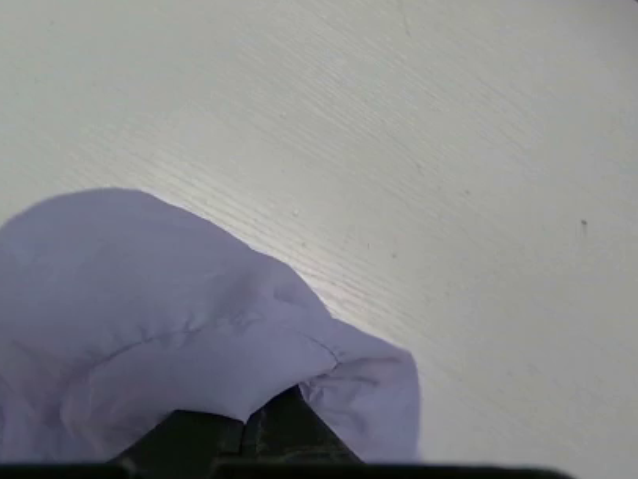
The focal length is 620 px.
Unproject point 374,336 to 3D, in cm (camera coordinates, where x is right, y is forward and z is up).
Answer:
(3.4, 37.9, -6.0)

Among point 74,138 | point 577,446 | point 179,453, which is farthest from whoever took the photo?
point 577,446

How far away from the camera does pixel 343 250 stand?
0.383 meters

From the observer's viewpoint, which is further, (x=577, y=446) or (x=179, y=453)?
(x=577, y=446)

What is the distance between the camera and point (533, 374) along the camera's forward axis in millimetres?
405

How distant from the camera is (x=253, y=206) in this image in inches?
14.64

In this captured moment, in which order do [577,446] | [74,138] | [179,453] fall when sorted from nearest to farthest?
[179,453]
[74,138]
[577,446]

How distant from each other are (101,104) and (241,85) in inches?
3.29

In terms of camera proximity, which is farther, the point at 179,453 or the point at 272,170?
the point at 272,170

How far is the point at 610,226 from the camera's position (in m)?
0.437

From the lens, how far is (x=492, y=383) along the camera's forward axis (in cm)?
39.6

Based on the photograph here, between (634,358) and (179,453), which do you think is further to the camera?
(634,358)

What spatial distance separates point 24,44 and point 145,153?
9.1cm

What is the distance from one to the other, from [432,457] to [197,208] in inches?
8.29

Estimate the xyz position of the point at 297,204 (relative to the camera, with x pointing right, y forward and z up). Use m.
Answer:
(-0.013, 0.379, 0.021)

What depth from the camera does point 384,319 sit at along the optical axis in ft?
1.257

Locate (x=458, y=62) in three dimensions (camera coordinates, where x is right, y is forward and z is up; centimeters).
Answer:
(9.1, 42.4, 11.6)

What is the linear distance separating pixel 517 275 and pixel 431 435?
0.393 feet

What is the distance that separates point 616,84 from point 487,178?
0.125 metres

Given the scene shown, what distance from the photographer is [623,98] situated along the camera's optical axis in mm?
454

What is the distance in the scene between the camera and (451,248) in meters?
0.403

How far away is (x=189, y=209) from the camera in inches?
14.22

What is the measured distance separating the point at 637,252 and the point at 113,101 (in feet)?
1.182
